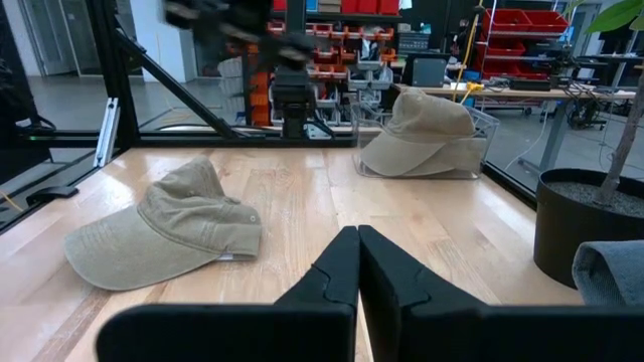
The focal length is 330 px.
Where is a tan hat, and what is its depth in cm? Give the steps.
Pixel: (424, 146)
Edges: (384, 126), (479, 161)
Span in the image = sqrt((479 - 384)^2 + (161 - 126)^2) = 101 px
True span: about 18.1 cm
Distance = focal length * true span / span in the image = 330 * 18.1 / 101 = 59.1 cm
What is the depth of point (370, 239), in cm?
9.1
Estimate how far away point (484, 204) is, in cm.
50.0
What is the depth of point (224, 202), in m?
0.428
